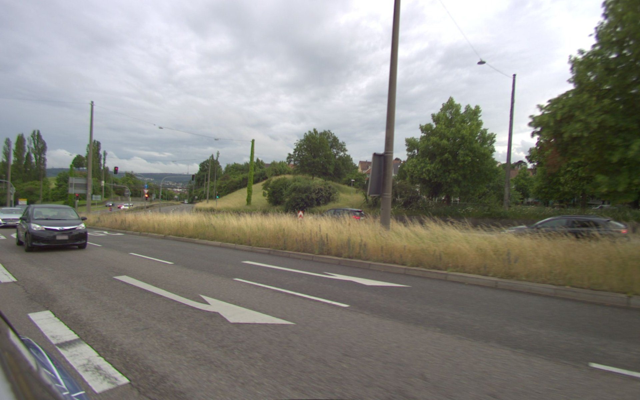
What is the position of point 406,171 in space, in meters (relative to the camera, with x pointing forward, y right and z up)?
(78.47, 21.54, 6.23)

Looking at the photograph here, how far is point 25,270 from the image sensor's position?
24.7 feet

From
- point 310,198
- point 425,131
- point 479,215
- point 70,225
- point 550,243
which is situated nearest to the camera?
point 550,243

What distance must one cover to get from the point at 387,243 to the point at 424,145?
22324mm

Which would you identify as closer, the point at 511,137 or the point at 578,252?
the point at 578,252

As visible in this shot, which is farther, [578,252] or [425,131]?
[425,131]

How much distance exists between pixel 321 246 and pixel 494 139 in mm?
27173

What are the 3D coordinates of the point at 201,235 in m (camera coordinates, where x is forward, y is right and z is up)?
(14.94, -5.11, -1.58)

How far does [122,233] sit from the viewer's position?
19.0 m

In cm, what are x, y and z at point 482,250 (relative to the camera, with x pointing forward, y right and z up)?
(843, 425, -127)

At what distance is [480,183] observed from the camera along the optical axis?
1162 inches

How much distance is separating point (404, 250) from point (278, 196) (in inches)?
1499

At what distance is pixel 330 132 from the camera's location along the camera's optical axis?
217ft

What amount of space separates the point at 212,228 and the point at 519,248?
39.9 feet

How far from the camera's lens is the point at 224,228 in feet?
47.1

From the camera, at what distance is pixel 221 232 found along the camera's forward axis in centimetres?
1427

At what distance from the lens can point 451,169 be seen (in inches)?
1126

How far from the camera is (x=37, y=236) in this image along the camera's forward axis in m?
11.5

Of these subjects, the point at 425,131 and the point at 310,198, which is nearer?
the point at 425,131

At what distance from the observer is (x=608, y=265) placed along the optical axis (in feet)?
21.3

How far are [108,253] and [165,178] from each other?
43753 mm

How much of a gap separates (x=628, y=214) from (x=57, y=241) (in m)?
31.7

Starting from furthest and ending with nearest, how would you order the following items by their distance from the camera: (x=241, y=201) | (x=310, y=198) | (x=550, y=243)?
(x=241, y=201), (x=310, y=198), (x=550, y=243)
